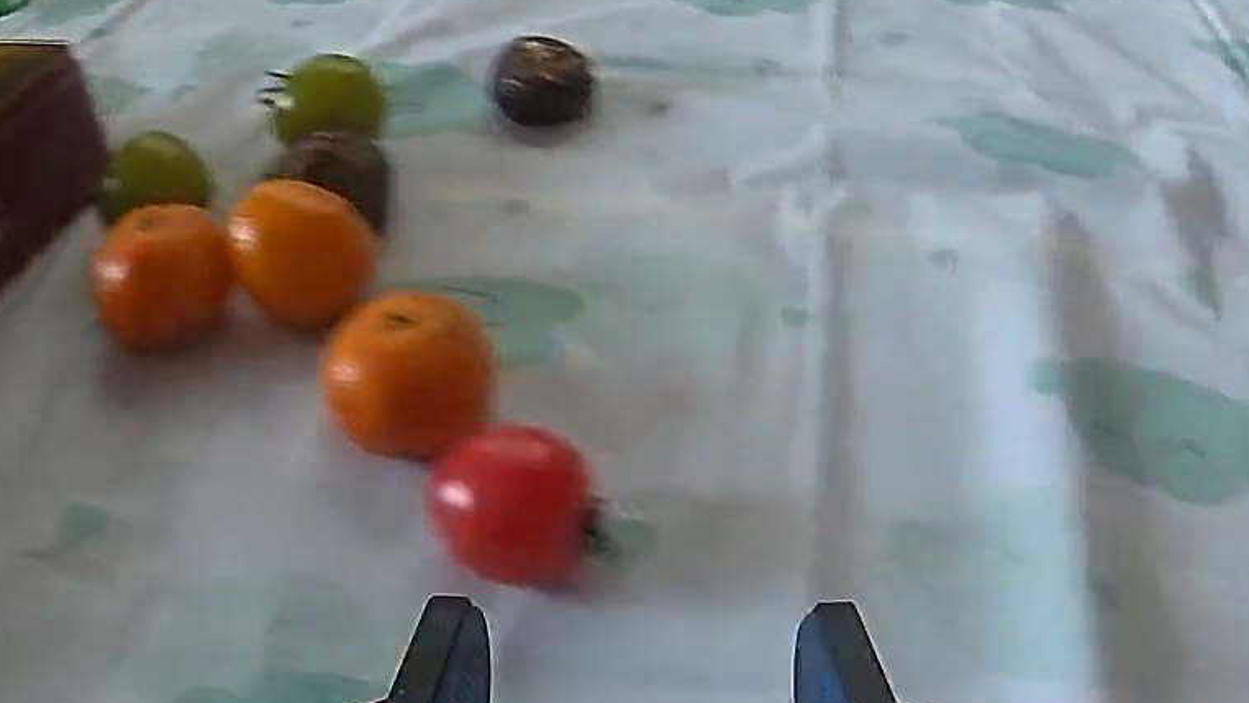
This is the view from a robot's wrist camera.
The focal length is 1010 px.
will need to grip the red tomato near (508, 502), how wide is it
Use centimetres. Close to 3.1 centimetres.
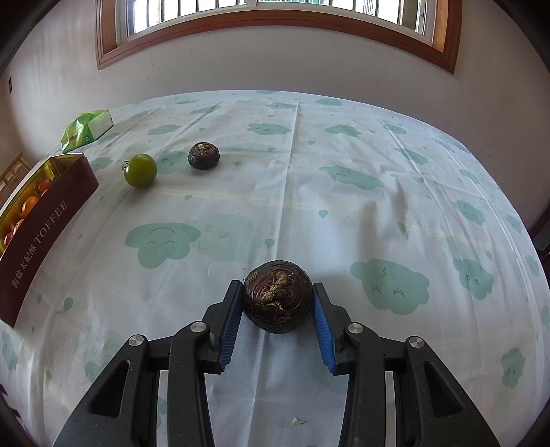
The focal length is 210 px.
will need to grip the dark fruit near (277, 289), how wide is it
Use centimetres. Close to 3.6 centimetres.
